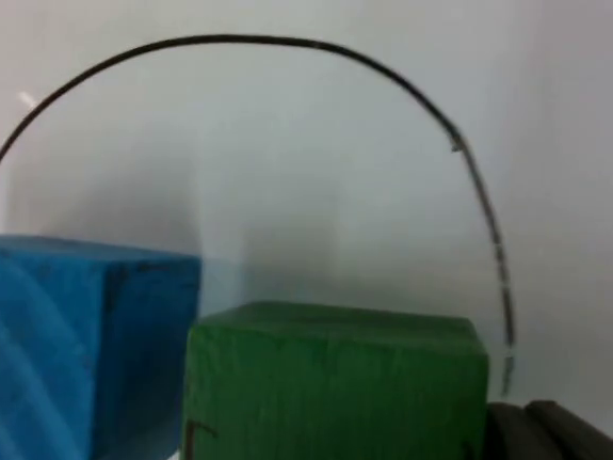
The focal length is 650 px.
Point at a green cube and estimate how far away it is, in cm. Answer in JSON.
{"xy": [322, 408], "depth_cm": 10.8}
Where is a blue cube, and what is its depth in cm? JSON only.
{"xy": [60, 335], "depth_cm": 12.0}
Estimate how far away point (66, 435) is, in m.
0.119
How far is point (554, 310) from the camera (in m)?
0.147
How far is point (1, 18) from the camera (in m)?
0.182
